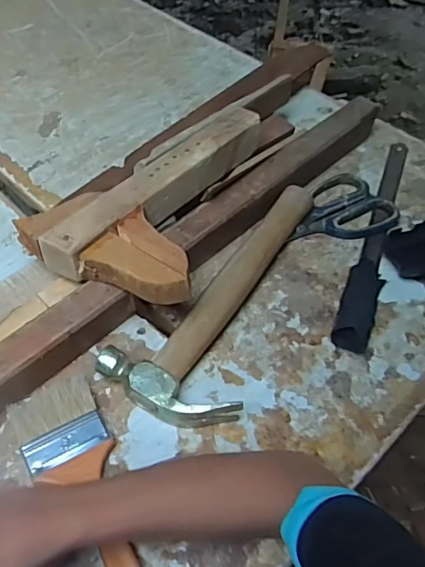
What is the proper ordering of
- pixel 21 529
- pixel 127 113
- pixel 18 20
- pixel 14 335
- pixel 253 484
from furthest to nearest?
1. pixel 18 20
2. pixel 127 113
3. pixel 14 335
4. pixel 253 484
5. pixel 21 529

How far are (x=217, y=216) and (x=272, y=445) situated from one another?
0.742ft

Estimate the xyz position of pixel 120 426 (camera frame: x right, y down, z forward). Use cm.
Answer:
(-8.0, 12.1, 42.2)

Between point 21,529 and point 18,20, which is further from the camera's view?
point 18,20

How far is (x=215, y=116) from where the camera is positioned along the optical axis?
1.881ft

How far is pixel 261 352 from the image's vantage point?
0.485 metres

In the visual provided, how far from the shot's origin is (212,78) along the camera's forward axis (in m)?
0.760

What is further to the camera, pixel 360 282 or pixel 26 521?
pixel 360 282

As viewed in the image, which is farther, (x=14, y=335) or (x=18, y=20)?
(x=18, y=20)

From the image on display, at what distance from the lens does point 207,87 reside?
744mm

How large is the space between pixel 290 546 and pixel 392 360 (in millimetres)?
226

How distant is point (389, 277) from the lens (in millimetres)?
554

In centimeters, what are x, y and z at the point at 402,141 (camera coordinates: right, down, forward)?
(23.2, -17.9, 69.9)

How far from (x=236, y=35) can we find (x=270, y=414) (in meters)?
2.545

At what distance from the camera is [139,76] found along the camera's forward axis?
0.745m

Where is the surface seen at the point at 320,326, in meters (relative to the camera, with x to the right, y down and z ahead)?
(0.097, 0.041, 0.507)

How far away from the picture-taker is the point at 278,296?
1.724ft

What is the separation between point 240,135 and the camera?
546 millimetres

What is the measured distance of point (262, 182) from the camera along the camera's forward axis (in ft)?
1.835

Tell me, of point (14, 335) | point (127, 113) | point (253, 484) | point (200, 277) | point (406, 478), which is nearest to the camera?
point (253, 484)

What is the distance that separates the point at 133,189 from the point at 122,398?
0.638 ft

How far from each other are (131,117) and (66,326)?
36.8 centimetres

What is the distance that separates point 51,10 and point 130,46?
0.580 feet
